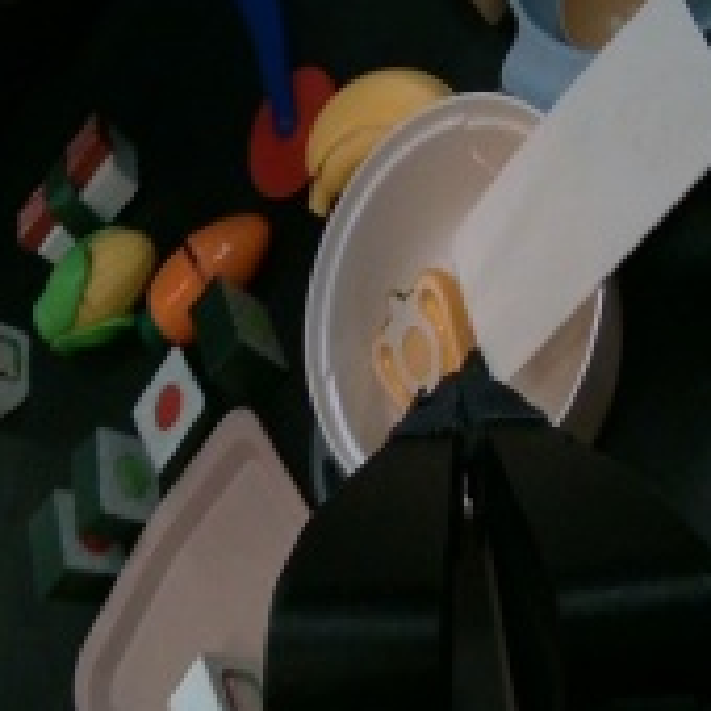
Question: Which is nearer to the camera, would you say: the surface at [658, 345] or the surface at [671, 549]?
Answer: surface at [671, 549]

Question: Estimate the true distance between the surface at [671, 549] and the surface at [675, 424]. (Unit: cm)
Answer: 16.9

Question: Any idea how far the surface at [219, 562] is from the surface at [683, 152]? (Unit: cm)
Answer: 25.5

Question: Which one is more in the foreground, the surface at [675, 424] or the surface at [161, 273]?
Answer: surface at [675, 424]

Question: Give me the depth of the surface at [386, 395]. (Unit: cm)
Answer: 27.7

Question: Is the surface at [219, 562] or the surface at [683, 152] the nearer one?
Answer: surface at [683, 152]

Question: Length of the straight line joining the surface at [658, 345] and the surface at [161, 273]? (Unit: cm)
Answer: 25.3

